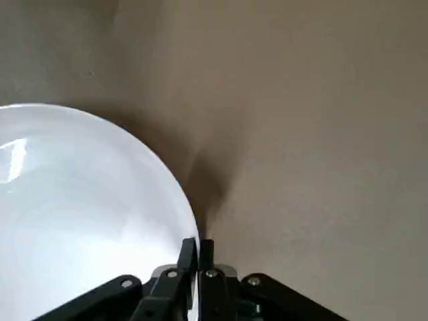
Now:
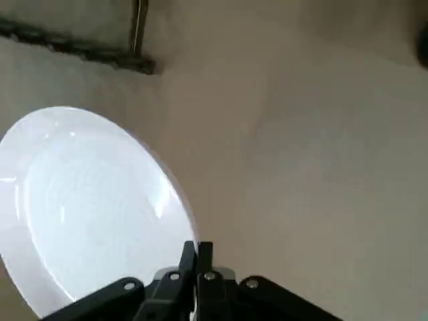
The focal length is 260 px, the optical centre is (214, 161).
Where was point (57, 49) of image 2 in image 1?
out of view
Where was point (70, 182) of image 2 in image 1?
out of view
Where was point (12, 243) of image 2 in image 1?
out of view
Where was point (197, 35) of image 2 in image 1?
out of view
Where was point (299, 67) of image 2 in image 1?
out of view
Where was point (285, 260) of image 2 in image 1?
out of view
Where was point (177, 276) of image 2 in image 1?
on the gripper
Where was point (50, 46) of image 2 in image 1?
out of view
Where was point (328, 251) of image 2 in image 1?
out of view
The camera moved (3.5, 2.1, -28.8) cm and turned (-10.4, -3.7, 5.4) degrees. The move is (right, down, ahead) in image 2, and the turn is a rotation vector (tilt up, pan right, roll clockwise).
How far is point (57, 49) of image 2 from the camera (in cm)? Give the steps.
Same point in image 1: out of view, so can't triangulate
Estimated depth ≈ 39.1 cm
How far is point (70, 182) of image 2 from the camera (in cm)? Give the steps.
Same point in image 1: out of view, so can't triangulate
Estimated depth ≈ 18.0 cm
